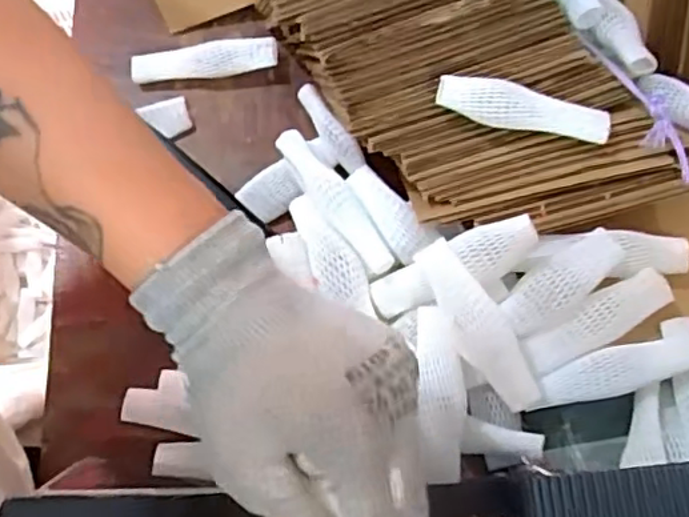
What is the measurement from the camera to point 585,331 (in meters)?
0.379

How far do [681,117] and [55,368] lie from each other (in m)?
0.377

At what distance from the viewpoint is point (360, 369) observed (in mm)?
261

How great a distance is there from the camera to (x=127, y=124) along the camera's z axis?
29.3 cm

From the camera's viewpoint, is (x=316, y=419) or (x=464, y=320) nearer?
(x=316, y=419)

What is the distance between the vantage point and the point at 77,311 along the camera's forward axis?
17.43 inches

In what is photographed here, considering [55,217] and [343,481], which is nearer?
[343,481]

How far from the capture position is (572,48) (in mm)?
412

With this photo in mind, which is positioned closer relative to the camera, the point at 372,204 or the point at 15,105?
the point at 15,105

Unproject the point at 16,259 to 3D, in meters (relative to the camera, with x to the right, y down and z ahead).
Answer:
(-0.549, 0.001, 1.266)

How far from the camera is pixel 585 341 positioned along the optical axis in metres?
0.379

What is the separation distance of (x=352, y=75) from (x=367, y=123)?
3.0cm

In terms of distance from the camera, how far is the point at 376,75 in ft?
1.356

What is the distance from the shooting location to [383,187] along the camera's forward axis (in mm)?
412

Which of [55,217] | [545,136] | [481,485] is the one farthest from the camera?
[545,136]

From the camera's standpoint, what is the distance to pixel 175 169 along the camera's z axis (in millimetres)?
293

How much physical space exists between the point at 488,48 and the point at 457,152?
0.215 feet

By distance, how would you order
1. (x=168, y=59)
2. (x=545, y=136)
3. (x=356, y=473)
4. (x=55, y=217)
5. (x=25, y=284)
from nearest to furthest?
(x=356, y=473) < (x=55, y=217) < (x=545, y=136) < (x=168, y=59) < (x=25, y=284)

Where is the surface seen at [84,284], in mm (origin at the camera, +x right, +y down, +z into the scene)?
(-154, 15, 446)

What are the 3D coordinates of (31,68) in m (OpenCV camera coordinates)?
(-0.119, -0.072, 0.288)

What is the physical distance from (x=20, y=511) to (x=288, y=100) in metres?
0.276

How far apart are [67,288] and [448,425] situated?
0.795 feet
